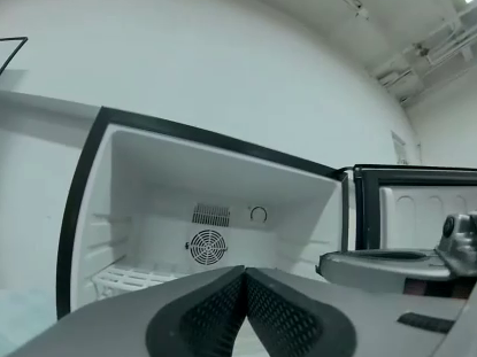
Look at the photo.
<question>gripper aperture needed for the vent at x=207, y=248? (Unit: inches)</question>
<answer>I'd put it at 3.2 inches.</answer>
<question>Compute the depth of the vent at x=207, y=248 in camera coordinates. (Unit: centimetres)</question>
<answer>Roughly 37.3 centimetres.</answer>
